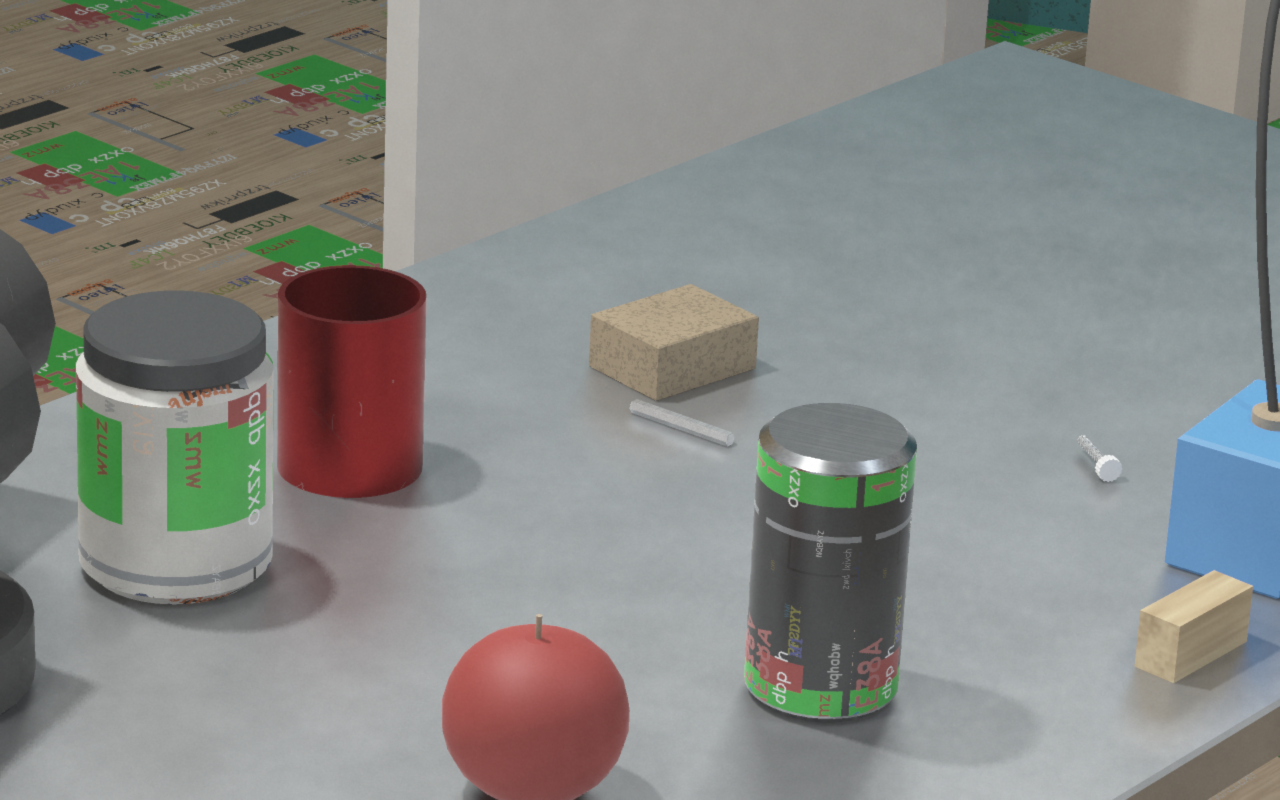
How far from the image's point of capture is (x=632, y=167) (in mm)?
3783

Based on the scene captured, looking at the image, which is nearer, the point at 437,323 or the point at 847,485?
the point at 847,485

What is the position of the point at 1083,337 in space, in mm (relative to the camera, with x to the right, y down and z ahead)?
(228, -32, 2144)

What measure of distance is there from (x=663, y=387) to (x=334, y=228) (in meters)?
2.641

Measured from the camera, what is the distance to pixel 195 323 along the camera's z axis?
5.975ft

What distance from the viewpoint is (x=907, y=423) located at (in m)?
2.040

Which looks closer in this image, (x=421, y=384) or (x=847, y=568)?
(x=847, y=568)

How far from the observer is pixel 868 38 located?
399.9cm

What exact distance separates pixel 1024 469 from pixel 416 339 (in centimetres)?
30.2

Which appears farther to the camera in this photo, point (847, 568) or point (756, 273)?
point (756, 273)

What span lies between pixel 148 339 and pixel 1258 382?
518 millimetres

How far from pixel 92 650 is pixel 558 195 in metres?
1.950

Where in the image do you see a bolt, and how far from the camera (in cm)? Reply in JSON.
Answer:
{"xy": [1103, 463], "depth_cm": 198.4}

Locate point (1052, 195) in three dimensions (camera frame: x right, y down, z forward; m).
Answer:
(0.229, -0.114, 2.322)

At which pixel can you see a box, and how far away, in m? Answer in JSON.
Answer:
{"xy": [673, 341], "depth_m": 2.045}

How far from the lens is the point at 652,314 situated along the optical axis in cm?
207.4

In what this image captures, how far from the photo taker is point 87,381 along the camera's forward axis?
5.927ft

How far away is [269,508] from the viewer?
1.848 meters

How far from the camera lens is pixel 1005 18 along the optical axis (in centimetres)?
538.9
